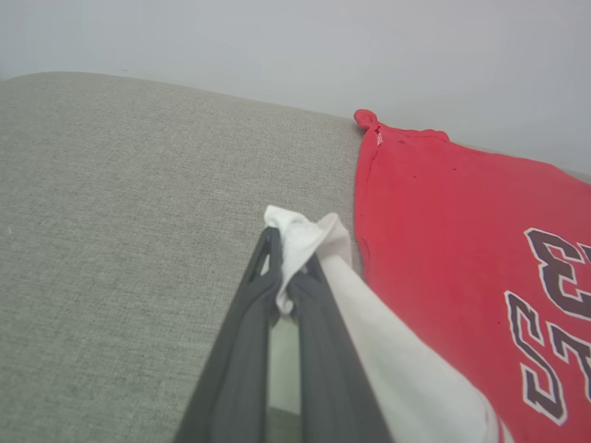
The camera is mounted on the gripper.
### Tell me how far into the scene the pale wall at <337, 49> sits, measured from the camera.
18.5 inches

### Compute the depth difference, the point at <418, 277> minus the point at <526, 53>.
-9.8 inches

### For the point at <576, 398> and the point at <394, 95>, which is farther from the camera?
the point at <394, 95>

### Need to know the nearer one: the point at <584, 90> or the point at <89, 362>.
the point at <89, 362>

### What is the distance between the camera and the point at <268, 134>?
11.9 inches

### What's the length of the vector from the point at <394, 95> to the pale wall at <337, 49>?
5.0 inches

